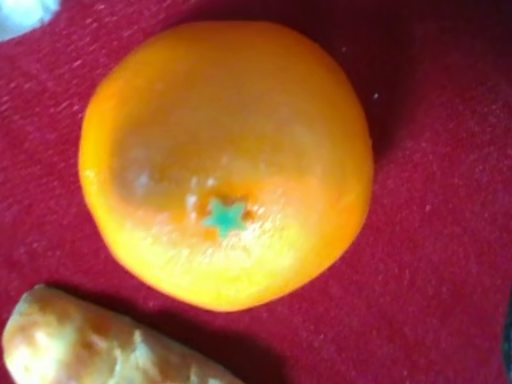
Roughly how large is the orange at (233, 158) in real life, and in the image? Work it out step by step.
True size ~ 7.2 cm
Endpoints: (97, 227), (357, 97)
Size in the image = sqrt((357 - 97)**2 + (227 - 97)**2) = 291 px
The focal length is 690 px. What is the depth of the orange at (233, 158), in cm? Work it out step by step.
Depth = focal length * true size / size in the image = 690 * 7.2 / 291 = 17.1 cm
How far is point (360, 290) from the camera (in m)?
0.243
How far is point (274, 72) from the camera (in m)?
0.158
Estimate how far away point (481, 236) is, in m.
0.231
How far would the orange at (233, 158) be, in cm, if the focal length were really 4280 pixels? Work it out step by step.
Depth = focal length * true size / size in the image = 4280 * 7.2 / 291 = 105.9 cm
